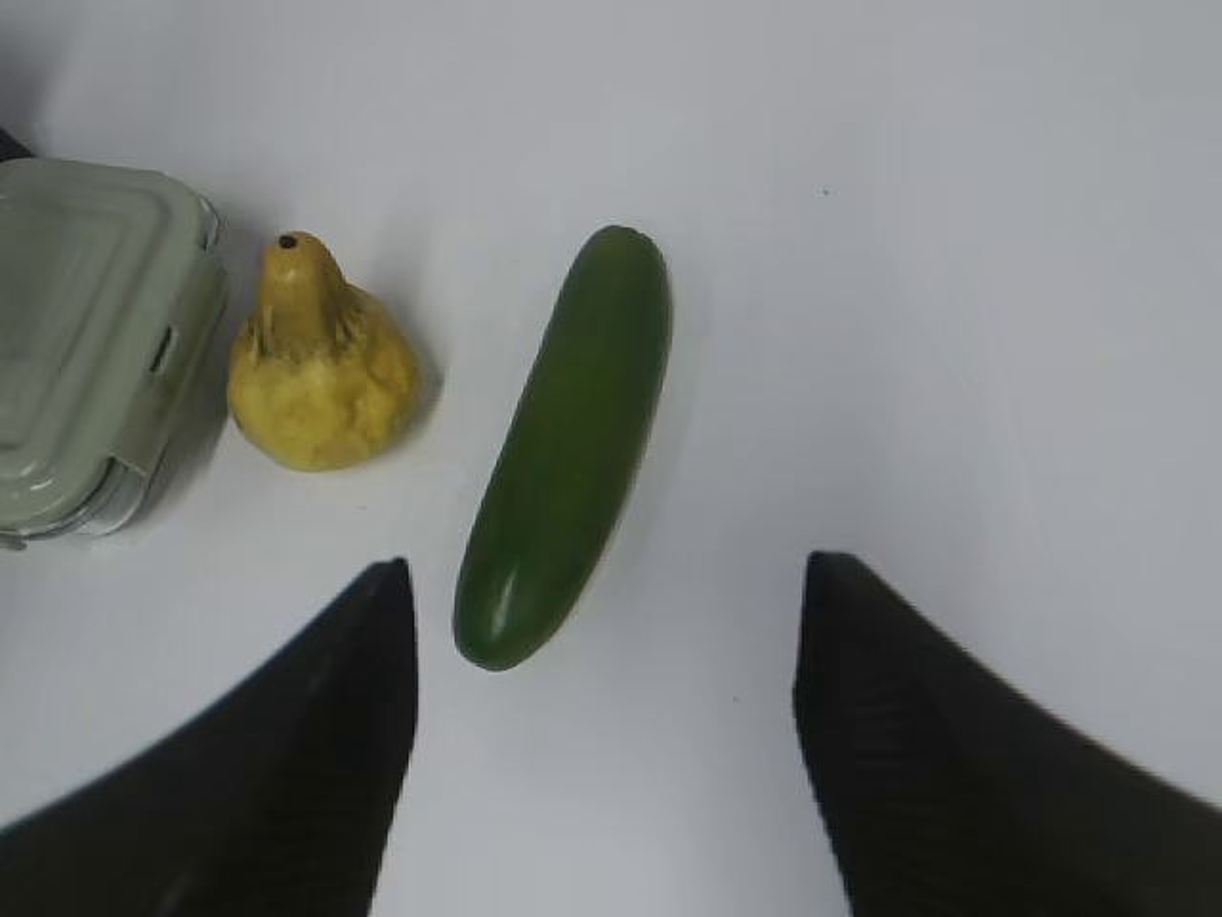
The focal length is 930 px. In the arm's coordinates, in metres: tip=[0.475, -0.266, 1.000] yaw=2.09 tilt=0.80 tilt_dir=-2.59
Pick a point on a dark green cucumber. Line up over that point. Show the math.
Dark green cucumber: at (579, 430)
Going straight down, the gripper lands at: (618, 725)
Gap right in the image ≈ -0.013 m
Gap up in the image ≈ 0.096 m
Image right, in the arm's axes = (cos(yaw), sin(yaw)) = (cos(2.09), sin(2.09)) = (-0.496, 0.868)
Image up, in the arm's axes = (-sin(yaw), cos(yaw)) = (-0.868, -0.496)
Move = gap right * image right + gap up * image up = -0.013 * (-0.496, 0.868) + 0.096 * (-0.868, -0.496) = (-0.077, -0.059) m
New position = tip + move = (0.475, -0.266) + (-0.077, -0.059) = (0.398, -0.325) m
Length of the move = sqrt((-0.077)^2 + (-0.059)^2) = 0.097 m
Lined up already (within 0.02 m)? 0.097 >= 0.02, so no
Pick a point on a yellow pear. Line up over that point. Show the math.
Yellow pear: at (325, 371)
Going straight down, the gripper lands at: (618, 725)
Gap right in the image ≈ -0.097 m
Gap up in the image ≈ 0.112 m
Image right, in the arm's axes = (cos(yaw), sin(yaw)) = (cos(2.09), sin(2.09)) = (-0.496, 0.868)
Image up, in the arm's axes = (-sin(yaw), cos(yaw)) = (-0.868, -0.496)
Move = gap right * image right + gap up * image up = -0.097 * (-0.496, 0.868) + 0.112 * (-0.868, -0.496) = (-0.049, -0.140) m
New position = tip + move = (0.475, -0.266) + (-0.049, -0.140) = (0.426, -0.406) m
Length of the move = sqrt((-0.049)^2 + (-0.140)^2) = 0.148 m
Lined up already (within 0.02 m)? 0.148 >= 0.02, so no
